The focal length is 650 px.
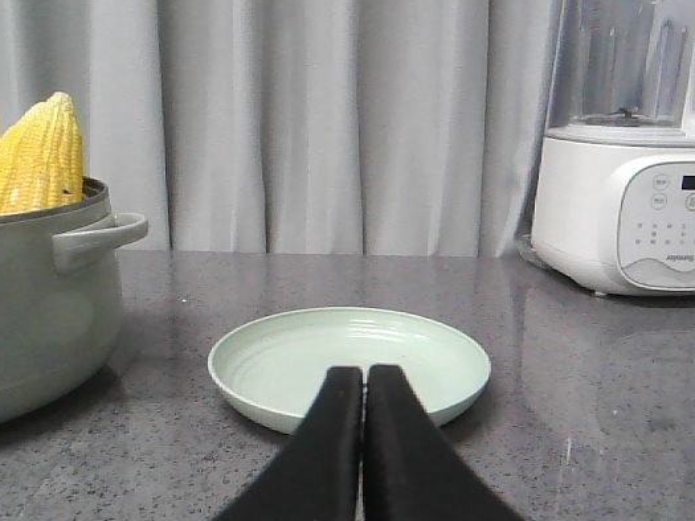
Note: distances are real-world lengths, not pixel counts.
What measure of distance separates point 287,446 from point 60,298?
363 mm

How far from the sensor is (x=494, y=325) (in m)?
0.619

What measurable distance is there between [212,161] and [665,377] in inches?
23.01

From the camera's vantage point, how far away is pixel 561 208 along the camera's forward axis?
0.729 meters

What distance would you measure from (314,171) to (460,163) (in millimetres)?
190

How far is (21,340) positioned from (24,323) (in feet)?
0.033

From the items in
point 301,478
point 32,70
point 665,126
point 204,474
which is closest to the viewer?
point 301,478

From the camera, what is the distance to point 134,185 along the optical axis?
2.764ft

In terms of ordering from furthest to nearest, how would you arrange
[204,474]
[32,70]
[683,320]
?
1. [32,70]
2. [683,320]
3. [204,474]

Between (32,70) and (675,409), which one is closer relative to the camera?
(675,409)

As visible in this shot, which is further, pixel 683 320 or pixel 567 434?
pixel 683 320

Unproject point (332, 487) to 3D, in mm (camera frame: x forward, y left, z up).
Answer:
(78, 2, -27)

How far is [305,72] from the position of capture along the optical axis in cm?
82.1

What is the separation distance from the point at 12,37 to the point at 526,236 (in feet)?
2.200

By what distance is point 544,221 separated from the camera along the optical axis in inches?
30.37

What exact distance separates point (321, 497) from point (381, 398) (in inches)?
1.10

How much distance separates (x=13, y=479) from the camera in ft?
1.219

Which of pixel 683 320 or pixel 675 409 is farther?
pixel 683 320

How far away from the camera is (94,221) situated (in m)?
0.439

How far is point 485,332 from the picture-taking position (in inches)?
23.75

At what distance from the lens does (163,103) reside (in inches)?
32.51

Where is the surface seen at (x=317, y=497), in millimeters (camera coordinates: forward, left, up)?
(76, 3, -27)

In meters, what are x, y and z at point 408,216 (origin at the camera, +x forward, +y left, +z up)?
(0.874, -0.082, 0.059)
